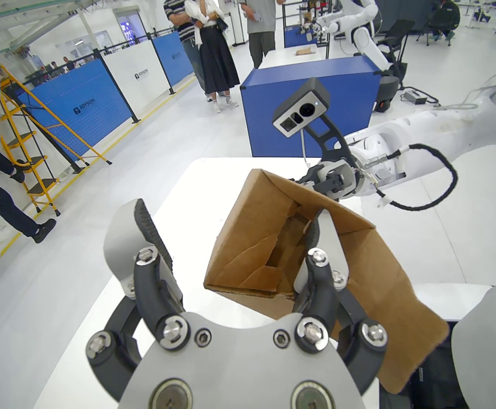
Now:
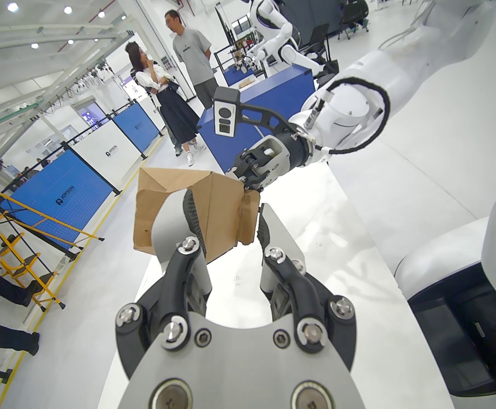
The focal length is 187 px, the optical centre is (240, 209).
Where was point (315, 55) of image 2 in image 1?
[387, 50]
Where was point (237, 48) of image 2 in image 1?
[308, 7]
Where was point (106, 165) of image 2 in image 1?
[131, 88]
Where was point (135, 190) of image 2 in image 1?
[154, 124]
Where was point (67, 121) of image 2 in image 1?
[104, 26]
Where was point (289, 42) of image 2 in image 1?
[367, 25]
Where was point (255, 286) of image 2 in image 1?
hidden
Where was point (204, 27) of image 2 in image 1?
out of view
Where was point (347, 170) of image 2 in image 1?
hidden
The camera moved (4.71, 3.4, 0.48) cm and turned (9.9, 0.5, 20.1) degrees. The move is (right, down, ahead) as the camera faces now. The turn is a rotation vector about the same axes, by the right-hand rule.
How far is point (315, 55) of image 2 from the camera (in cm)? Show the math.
Match in image 1: (387, 50)
Lens distortion: too large to triangulate
Depth by eye: about 240.8 cm
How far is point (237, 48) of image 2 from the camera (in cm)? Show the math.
Match in image 1: (308, 7)
Lens distortion: too large to triangulate
Depth by eye: about 349.5 cm
